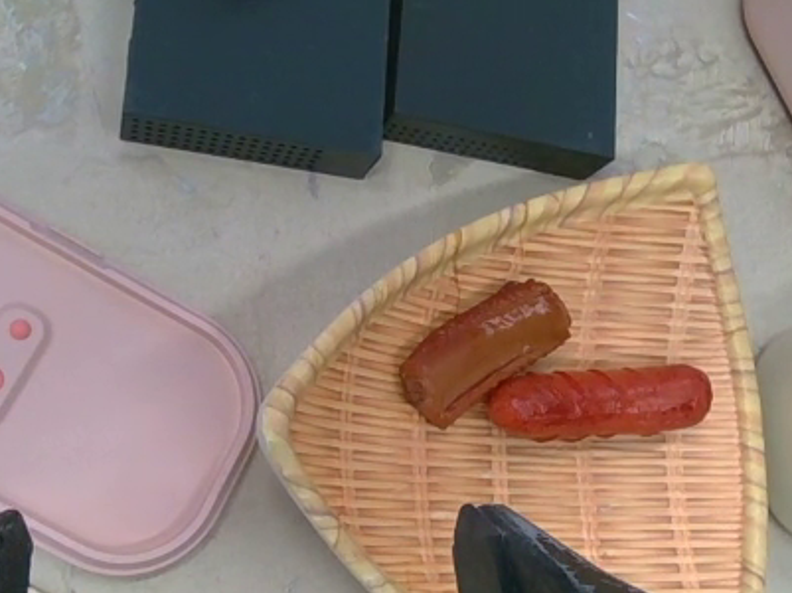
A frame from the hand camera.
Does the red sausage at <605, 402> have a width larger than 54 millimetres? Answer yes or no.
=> No
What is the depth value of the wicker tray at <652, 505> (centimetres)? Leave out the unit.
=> 35.2
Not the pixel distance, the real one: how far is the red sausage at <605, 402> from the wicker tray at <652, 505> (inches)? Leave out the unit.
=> 2.3
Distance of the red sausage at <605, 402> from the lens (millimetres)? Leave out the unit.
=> 328
